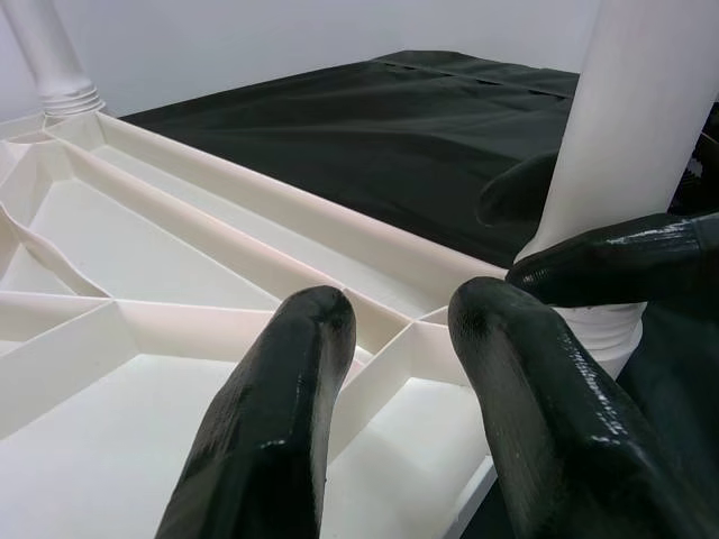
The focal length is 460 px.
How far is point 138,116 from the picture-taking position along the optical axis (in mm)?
491

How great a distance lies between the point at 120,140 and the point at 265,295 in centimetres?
27.6

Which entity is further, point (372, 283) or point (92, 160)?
point (92, 160)

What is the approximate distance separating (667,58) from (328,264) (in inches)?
6.73

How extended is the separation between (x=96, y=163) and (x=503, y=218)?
13.29 inches

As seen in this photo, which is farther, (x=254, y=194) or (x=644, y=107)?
(x=254, y=194)

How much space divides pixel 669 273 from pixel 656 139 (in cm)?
4.0

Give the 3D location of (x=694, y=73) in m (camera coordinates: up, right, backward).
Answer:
(0.053, 0.090, -0.122)

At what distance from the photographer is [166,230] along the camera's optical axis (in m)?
0.300

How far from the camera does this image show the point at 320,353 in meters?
0.071

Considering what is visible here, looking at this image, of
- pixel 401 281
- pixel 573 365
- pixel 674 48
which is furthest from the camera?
pixel 401 281

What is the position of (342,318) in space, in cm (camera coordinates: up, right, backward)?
(-1.0, -0.4, -9.0)

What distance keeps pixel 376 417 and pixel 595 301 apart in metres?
0.084

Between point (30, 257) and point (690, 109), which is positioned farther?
point (30, 257)

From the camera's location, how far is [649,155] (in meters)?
0.135

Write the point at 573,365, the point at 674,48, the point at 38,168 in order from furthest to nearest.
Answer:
1. the point at 38,168
2. the point at 674,48
3. the point at 573,365

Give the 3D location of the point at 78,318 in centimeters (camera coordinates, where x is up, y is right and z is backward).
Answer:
(-2.0, -11.2, -17.6)

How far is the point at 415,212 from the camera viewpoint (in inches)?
13.11

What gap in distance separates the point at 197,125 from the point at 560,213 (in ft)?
1.597

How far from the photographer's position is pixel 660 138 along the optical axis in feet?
0.432

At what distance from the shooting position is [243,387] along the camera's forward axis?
0.063m

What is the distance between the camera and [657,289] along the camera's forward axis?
0.127 meters

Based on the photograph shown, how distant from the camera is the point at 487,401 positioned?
85 millimetres
